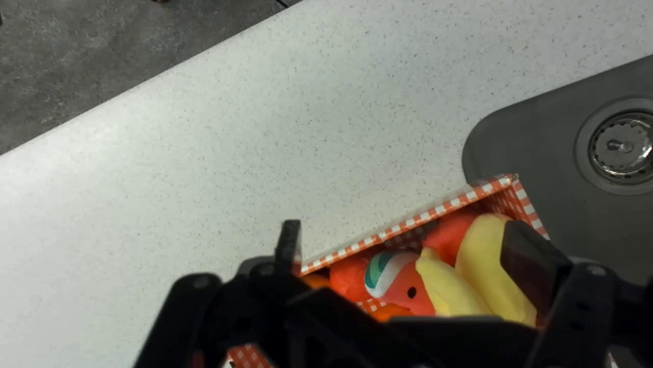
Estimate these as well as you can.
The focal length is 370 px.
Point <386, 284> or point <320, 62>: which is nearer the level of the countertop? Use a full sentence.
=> The one that's lower is point <320, 62>.
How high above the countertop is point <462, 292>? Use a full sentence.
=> Point <462, 292> is 12.7 cm above the countertop.
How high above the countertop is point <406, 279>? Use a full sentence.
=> Relative to the countertop, the height of point <406, 279> is 8.9 cm.
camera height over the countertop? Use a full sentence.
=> The camera is 34.4 cm above the countertop.
